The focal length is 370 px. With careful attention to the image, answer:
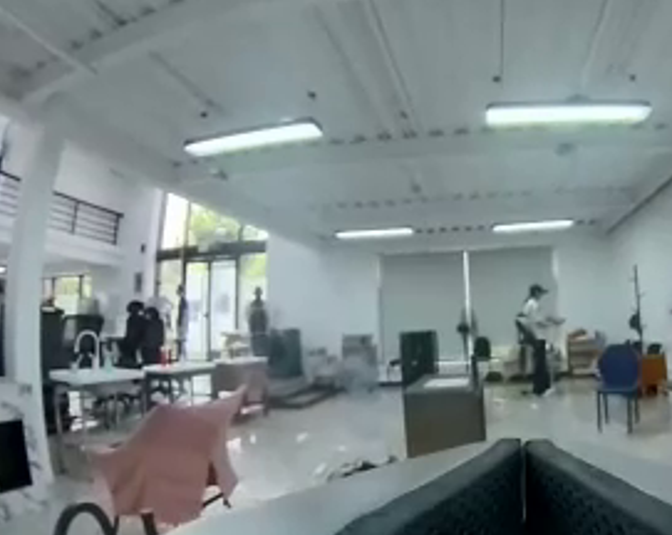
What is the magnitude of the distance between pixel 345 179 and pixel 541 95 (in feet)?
8.402

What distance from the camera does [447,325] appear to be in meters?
5.206

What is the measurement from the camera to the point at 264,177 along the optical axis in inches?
180.30

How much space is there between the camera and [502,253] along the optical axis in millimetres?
4975

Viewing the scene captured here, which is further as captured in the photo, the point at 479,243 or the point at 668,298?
the point at 479,243

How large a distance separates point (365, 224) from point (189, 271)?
318.0cm

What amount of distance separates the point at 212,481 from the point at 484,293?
4175 mm

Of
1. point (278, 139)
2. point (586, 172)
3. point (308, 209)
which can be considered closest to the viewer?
point (278, 139)

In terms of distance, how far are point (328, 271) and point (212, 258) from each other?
1995mm

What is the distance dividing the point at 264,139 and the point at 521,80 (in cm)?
195.6

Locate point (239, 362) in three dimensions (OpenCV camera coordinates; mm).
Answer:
(-1221, 1152, 4926)

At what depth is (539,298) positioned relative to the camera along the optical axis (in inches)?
179.28

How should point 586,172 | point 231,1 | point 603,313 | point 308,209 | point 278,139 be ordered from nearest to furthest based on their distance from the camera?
point 231,1 → point 278,139 → point 586,172 → point 603,313 → point 308,209

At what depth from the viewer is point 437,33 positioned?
2.009 m

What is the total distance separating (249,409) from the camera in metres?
5.038

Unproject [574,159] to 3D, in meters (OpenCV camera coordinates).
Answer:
(2.454, -1.208, 3.370)

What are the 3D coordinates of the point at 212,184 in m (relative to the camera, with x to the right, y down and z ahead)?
(-1.527, -0.972, 4.837)

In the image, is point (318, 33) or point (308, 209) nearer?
point (318, 33)

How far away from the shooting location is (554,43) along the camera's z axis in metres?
1.843

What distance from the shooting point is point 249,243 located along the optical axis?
20.760ft

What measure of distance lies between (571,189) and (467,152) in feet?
7.105

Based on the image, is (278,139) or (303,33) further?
(278,139)

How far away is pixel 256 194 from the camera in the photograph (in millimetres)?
5168
